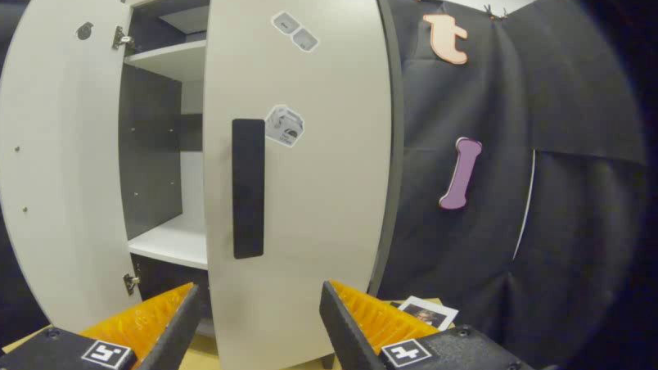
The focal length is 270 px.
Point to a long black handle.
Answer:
(248, 187)

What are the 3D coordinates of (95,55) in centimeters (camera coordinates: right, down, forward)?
(-39.0, -27.7, 27.0)

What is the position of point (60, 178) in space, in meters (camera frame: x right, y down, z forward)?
(-0.410, -0.014, 0.248)

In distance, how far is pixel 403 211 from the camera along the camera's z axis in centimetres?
92.7

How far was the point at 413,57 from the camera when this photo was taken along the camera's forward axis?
2.782 feet

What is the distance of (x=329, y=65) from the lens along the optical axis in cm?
29.6

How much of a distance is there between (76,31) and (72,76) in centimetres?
10.1

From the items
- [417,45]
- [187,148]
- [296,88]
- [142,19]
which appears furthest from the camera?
[417,45]

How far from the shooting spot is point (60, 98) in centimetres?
21.9

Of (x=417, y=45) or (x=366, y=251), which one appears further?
(x=417, y=45)

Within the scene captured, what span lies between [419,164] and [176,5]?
90.1 centimetres

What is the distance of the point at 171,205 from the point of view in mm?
619

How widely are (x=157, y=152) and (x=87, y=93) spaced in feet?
0.900

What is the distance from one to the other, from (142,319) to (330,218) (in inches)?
10.33

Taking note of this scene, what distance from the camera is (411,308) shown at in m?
0.618

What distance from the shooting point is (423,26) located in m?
0.822

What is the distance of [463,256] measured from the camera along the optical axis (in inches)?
37.03

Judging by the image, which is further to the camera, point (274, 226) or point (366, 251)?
point (366, 251)
